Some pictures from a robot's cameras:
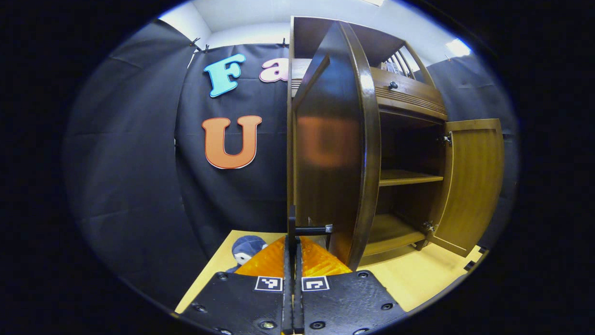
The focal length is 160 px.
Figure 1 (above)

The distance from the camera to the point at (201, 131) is 646 millimetres.
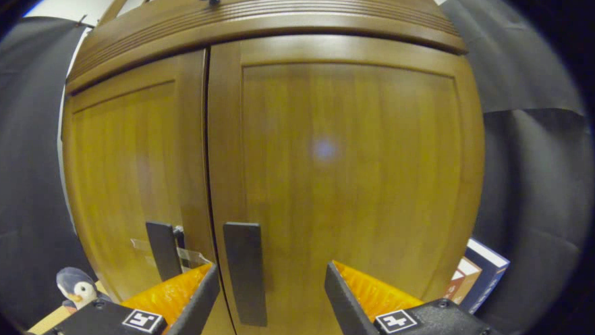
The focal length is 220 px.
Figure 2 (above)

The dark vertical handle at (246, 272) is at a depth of 170 millimetres.
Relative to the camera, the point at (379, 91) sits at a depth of 168 millimetres.
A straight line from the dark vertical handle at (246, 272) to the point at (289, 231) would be 60 millimetres long.
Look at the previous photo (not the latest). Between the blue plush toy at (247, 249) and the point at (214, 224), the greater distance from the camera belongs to the point at (214, 224).
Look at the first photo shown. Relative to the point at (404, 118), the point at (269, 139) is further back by 350 millimetres.
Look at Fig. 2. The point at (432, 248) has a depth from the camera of 182 millimetres.
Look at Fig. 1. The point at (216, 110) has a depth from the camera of 666 millimetres.
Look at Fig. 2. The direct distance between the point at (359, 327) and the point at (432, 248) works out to 160 millimetres.
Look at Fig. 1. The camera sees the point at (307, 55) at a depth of 591 millimetres.
